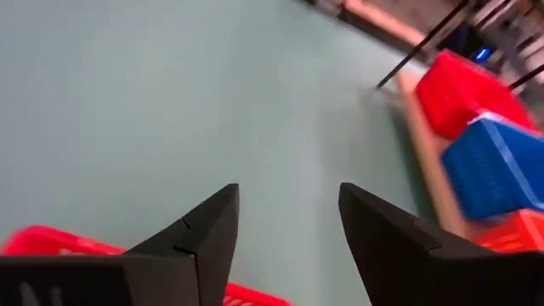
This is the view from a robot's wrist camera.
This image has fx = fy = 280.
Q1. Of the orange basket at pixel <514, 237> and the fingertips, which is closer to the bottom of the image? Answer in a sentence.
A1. The orange basket at pixel <514, 237> is nearer the bottom of the image than the fingertips.

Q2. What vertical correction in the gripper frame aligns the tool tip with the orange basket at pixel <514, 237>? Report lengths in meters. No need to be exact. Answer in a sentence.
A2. The up/down offset of the orange basket at pixel <514, 237> from the tool axis, in gripper coordinates, is 0.10 m down.

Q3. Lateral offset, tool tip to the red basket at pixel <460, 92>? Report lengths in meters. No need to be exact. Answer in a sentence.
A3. The sideways correction needed to align the end effector with the red basket at pixel <460, 92> is 0.22 m right.

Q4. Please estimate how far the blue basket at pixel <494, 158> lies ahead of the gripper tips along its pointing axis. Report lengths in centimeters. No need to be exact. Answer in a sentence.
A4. In the gripper's forward direction, the gap from the tips to the blue basket at pixel <494, 158> measures 16 cm.

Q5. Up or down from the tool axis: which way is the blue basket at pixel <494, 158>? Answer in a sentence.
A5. In gripper coordinates, the vertical direction toward the blue basket at pixel <494, 158> is down.

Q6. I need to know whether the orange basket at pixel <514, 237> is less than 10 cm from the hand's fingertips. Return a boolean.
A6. False

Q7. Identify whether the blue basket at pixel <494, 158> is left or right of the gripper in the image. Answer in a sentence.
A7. The lateral correction needed for the blue basket at pixel <494, 158> is to the right.

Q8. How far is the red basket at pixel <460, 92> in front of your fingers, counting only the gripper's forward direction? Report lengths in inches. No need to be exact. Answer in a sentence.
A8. Projected onto the approach axis, the distance from the fingertips to the red basket at pixel <460, 92> comes to 10 in.

